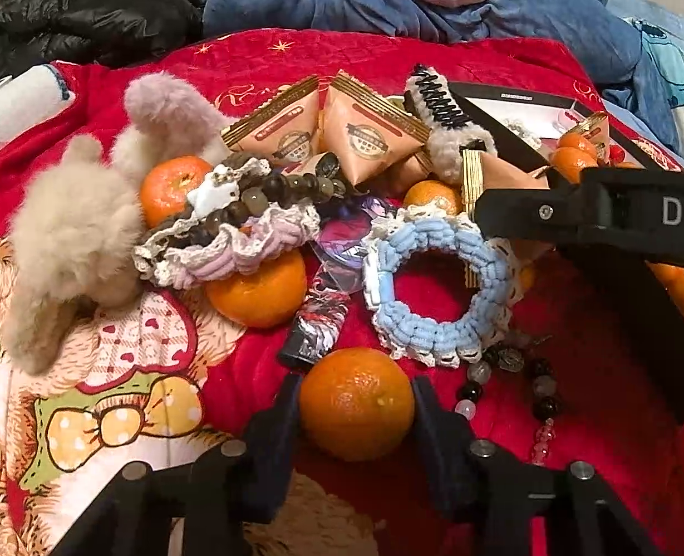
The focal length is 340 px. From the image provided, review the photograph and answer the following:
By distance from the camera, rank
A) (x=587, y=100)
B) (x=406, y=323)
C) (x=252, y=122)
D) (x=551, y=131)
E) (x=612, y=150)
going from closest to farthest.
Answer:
1. (x=406, y=323)
2. (x=252, y=122)
3. (x=612, y=150)
4. (x=551, y=131)
5. (x=587, y=100)

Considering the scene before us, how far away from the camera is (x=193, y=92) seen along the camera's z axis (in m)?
0.14

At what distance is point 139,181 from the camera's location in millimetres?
156

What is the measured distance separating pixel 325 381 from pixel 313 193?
69mm

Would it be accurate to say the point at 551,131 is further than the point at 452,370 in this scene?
Yes

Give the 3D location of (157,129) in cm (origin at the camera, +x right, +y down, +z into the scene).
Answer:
(-9.1, -7.4, 13.9)

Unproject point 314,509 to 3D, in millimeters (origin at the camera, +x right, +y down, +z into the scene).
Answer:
(-10, 75, 93)

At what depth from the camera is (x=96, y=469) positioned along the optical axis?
8.7 centimetres

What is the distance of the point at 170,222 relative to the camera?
119 millimetres

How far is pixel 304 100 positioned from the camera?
0.17 meters

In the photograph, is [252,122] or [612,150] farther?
[612,150]

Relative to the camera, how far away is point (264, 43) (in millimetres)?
413

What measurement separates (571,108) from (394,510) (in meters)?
0.44

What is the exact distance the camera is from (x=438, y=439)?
8.0 cm

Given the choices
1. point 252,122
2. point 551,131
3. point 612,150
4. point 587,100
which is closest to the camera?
point 252,122

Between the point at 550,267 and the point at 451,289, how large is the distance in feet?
0.24

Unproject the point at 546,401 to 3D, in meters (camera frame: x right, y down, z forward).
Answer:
(0.082, 0.049, 0.113)

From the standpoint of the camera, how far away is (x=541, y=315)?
0.484 feet

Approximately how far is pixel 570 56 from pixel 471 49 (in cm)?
18.9

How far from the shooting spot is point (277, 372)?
12.7 centimetres

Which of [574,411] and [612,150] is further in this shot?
[612,150]

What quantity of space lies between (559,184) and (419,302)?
0.388 feet
